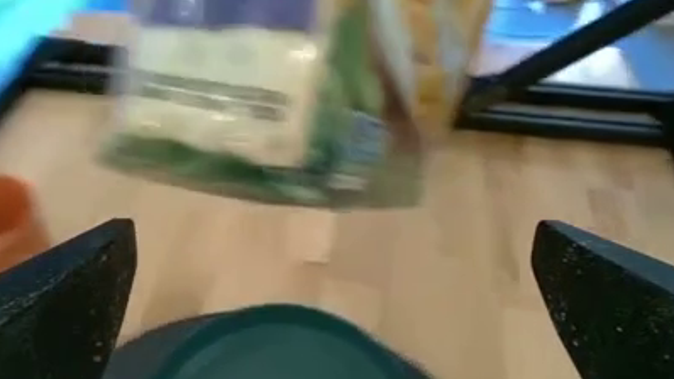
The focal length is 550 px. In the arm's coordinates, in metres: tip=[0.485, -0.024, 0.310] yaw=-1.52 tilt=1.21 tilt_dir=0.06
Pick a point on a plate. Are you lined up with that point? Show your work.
Plate: pixel (293, 376)
Where the gripper would land if lowered vertically: below the image
Offset right in the image ≈ -0.011 m
Offset up in the image ≈ 0.115 m
Image right, in the arm's axes = (cos(yaw), sin(yaw)) = (cos(-1.52), sin(-1.52)) = (0.051, -0.999)
Image up, in the arm's axes = (-sin(yaw), cos(yaw)) = (0.999, 0.051)
Move = offset right × image right + offset up × image up = -0.011 × (0.051, -0.999) + 0.115 × (0.999, 0.051) = (0.114, 0.017) m
Target = tip + move = (0.485, -0.024) + (0.114, 0.017) = (0.599, -0.007) m
Length of the move = √(0.114² + 0.017²) = 0.115 m
Lined up (within 0.02 m)? 0.115 ≥ 0.02, so no
